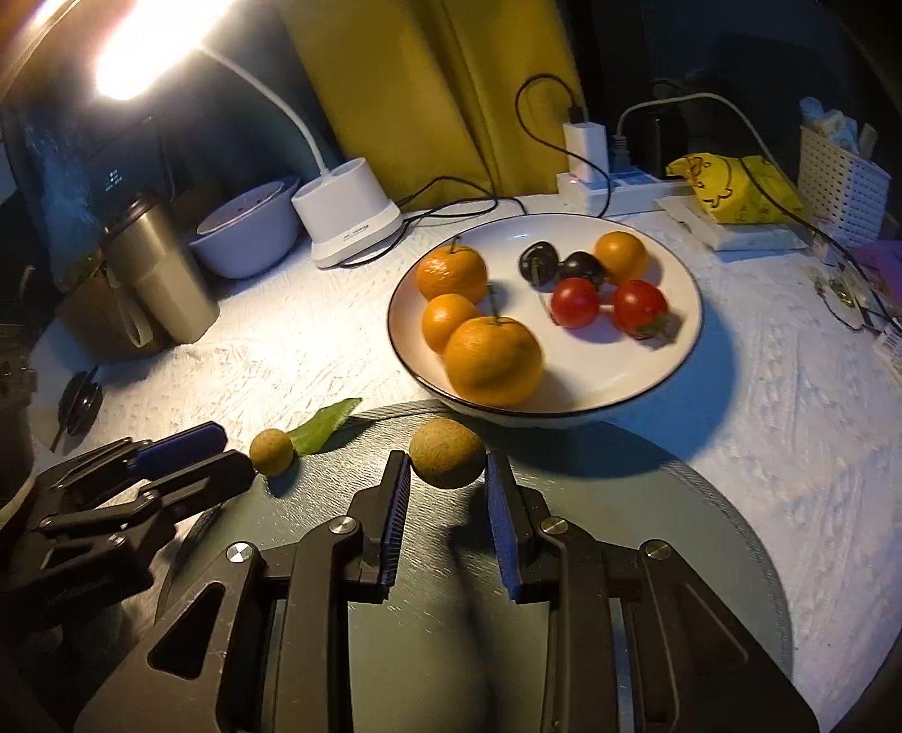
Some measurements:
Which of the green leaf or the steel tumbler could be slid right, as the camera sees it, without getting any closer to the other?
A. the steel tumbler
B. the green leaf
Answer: B
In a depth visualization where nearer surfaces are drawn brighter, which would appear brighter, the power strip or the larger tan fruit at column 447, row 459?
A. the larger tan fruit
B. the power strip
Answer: A
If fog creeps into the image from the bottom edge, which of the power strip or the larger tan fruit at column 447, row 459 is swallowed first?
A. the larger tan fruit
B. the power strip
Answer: A
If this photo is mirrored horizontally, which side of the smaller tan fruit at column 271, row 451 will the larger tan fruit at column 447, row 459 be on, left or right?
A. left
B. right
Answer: A
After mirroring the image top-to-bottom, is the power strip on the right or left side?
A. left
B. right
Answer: B
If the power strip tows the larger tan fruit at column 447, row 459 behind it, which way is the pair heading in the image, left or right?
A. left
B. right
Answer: B
